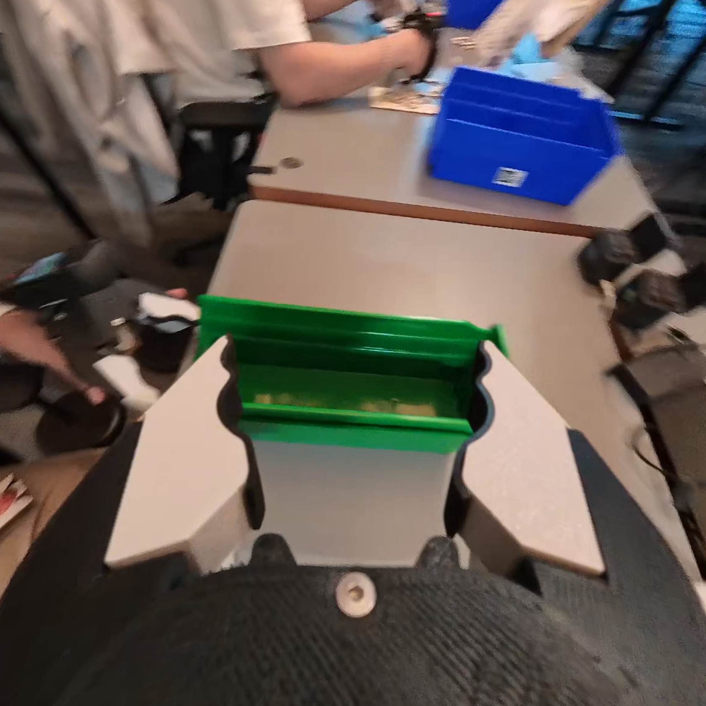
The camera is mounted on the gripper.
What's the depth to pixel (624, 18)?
About 313.8 cm

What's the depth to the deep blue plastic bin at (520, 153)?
About 55.8 cm

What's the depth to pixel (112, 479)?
About 7.1 cm

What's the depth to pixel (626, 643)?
About 4.6 cm

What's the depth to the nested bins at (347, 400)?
About 36.7 cm

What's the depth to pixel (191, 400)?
About 9.3 cm

